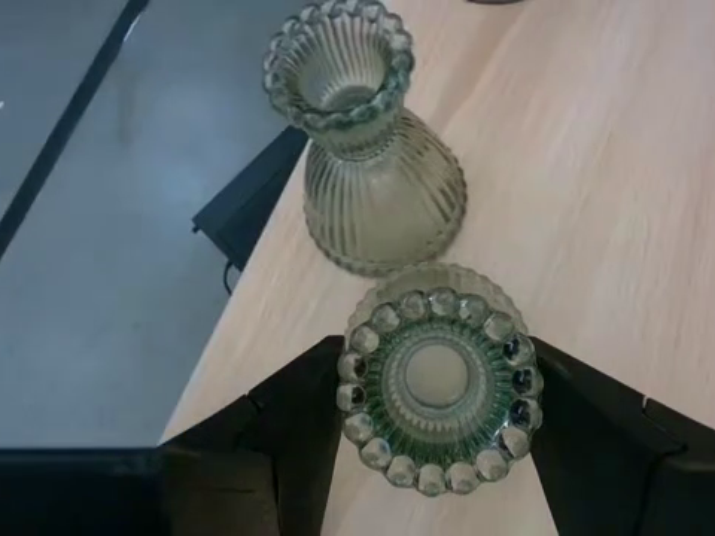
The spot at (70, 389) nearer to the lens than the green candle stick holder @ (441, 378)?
No
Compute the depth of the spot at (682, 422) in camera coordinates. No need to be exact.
64 mm
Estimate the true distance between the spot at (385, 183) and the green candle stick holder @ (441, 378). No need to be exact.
84 mm
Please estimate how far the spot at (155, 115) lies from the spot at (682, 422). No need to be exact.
1613 mm
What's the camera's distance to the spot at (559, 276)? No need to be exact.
185 mm
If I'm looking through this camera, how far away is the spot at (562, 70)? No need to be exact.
207 mm
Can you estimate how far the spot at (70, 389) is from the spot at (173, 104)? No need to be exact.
846 mm
